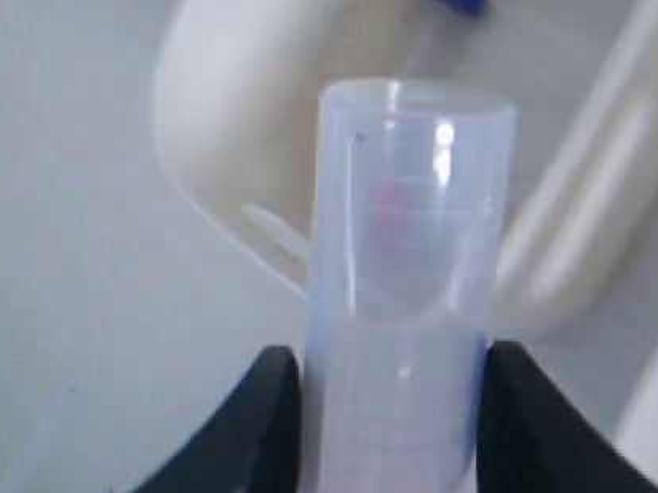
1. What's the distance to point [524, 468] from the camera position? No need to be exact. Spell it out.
Nine centimetres
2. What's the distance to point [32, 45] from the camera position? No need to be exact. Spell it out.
Sixty-four centimetres
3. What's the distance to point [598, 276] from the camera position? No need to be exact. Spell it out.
Thirty-five centimetres
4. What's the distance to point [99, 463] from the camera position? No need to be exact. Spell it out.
Fifty-one centimetres
